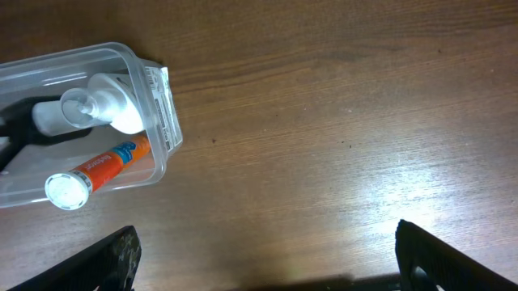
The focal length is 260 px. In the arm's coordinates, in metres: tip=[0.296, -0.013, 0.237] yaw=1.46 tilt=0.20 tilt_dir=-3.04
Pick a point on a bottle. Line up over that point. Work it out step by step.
Bottle: at (99, 104)
Going straight down, the gripper lands at: (266, 127)
Error right in the picture ≈ -0.132 m
Error up in the picture ≈ 0.039 m
Picture right, in the arm's axes = (cos(yaw), sin(yaw)) = (cos(1.46), sin(1.46)) = (0.111, 0.994)
Picture up, in the arm's axes = (-sin(yaw), cos(yaw)) = (-0.994, 0.111)
Move = error right × picture right + error up × picture up = -0.132 × (0.111, 0.994) + 0.039 × (-0.994, 0.111) = (-0.053, -0.127) m
New position = tip + move = (0.296, -0.013) + (-0.053, -0.127) = (0.243, -0.140) m
Length of the move = √((-0.053)² + (-0.127)²) = 0.138 m
Lined up to begin with (within 0.02 m)? 0.138 ≥ 0.02, so no
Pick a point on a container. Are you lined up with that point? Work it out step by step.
Container: at (26, 175)
Going straight down, the gripper lands at: (266, 127)
Error right in the picture ≈ -0.340 m
Error up in the picture ≈ -0.072 m
Picture right, in the arm's axes = (cos(yaw), sin(yaw)) = (cos(1.46), sin(1.46)) = (0.111, 0.994)
Picture up, in the arm's axes = (-sin(yaw), cos(yaw)) = (-0.994, 0.111)
Move = error right × picture right + error up × picture up = -0.340 × (0.111, 0.994) + (-0.072) × (-0.994, 0.111) = (0.034, -0.346) m
New position = tip + move = (0.296, -0.013) + (0.034, -0.346) = (0.330, -0.359) m
Length of the move = √(0.034² + (-0.346)²) = 0.348 m
Lined up (within 0.02 m)? 0.348 ≥ 0.02, so no
